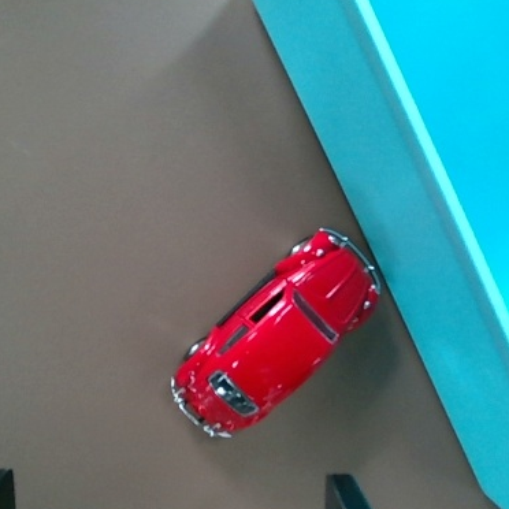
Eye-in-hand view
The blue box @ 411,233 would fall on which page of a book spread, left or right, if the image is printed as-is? right
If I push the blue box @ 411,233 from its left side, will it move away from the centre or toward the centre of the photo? away from the centre
